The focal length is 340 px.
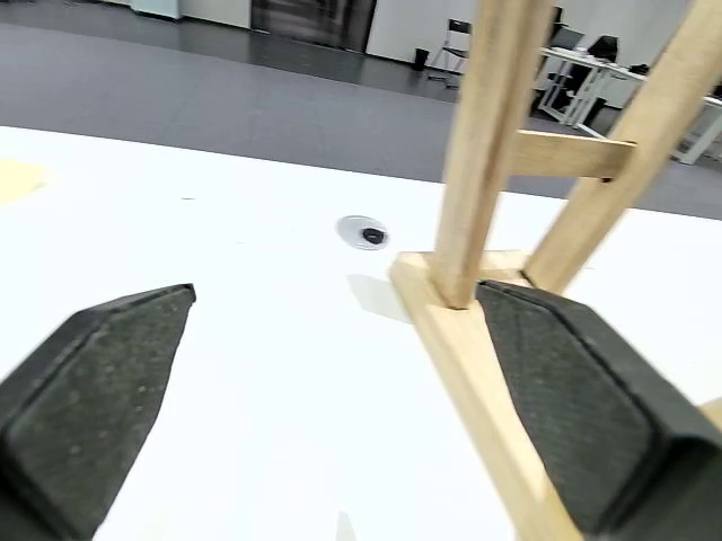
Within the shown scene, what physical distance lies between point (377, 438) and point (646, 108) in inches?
10.79

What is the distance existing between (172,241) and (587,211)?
1.107 ft

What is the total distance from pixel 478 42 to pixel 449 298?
16.4 cm

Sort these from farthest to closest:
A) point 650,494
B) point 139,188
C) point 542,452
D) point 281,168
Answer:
point 281,168, point 139,188, point 542,452, point 650,494

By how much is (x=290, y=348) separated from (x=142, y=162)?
291mm

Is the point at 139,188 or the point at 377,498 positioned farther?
the point at 139,188

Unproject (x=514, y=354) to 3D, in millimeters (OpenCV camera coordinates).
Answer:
(37, 17, 80)

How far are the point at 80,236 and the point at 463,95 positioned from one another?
298 millimetres

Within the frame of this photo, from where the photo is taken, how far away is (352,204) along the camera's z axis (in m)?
0.402

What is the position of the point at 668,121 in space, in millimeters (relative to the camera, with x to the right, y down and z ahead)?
(197, -101, 213)

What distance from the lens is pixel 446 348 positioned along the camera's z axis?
0.240m

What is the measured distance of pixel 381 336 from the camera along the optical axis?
0.256 meters

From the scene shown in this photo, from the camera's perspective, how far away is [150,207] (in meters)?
0.315

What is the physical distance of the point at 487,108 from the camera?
0.615 feet

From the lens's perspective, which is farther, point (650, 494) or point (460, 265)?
point (460, 265)

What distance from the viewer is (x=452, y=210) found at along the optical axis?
0.238 metres

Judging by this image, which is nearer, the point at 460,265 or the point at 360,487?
the point at 360,487

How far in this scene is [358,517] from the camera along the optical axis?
0.165m

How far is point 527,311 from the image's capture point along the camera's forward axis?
0.243 ft

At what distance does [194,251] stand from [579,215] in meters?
0.315

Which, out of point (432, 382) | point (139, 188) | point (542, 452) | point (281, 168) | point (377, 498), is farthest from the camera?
point (281, 168)

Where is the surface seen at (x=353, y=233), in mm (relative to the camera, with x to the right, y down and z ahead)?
(-2, -51, 356)

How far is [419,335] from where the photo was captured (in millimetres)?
265
